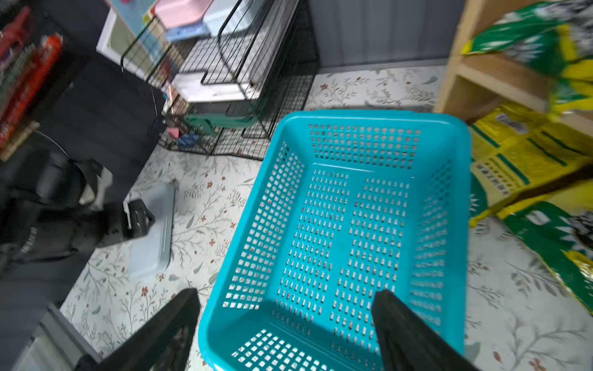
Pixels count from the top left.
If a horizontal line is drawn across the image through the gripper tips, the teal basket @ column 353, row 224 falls above it.
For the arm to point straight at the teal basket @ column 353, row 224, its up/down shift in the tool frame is 12.5 cm down.
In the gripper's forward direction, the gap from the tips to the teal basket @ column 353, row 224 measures 21.9 cm.
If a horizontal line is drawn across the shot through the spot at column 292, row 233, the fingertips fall below it.
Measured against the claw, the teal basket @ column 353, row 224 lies right.
